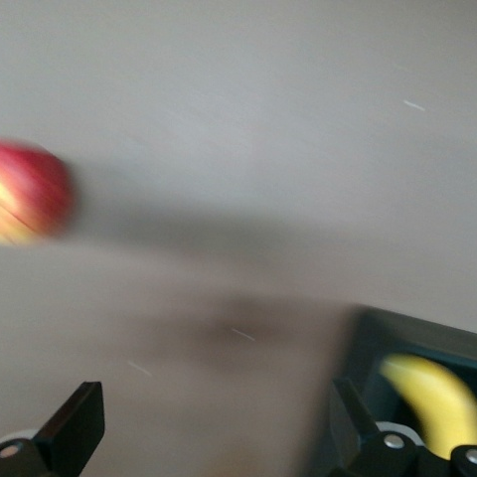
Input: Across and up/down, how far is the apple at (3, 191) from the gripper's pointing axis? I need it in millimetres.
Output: Left 135 millimetres, up 87 millimetres.
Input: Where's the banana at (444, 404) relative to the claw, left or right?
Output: Right.
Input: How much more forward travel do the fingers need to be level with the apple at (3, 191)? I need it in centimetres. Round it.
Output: Roughly 7 centimetres.
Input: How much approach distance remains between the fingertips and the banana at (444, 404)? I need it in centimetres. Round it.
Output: Roughly 11 centimetres.
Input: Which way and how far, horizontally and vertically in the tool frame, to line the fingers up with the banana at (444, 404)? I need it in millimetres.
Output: Right 155 millimetres, down 64 millimetres.
